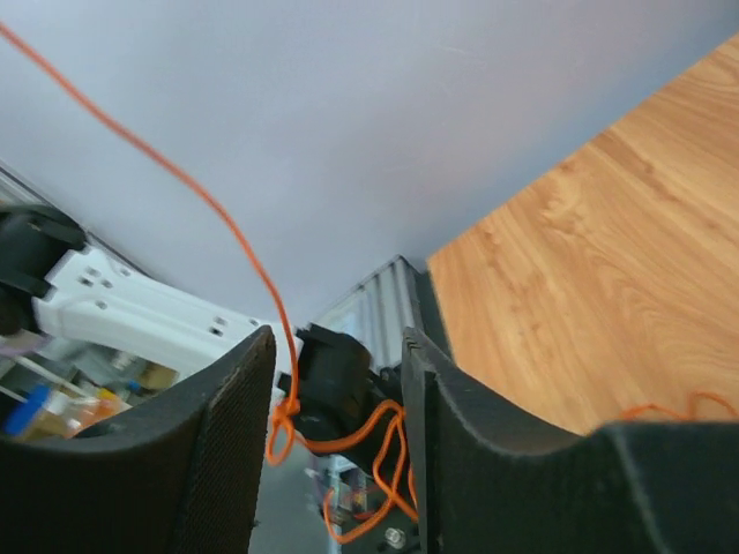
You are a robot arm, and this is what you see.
Which of these two is further from the camera: point (254, 127), point (595, 386)?
point (254, 127)
What is the distance between the camera and point (685, 444)? Measure in centimetres.
3 centimeters
How far from point (69, 242) is point (595, 386)? Measure in centimetres.
42 centimeters
What's the z-distance of point (355, 164) from the camera? Measure in centimetres.
64 centimeters
Calculate the distance from point (685, 444) to point (254, 127). Measure in centimetres.
63 centimeters
point (602, 137) or point (69, 242) nearer to camera
point (69, 242)
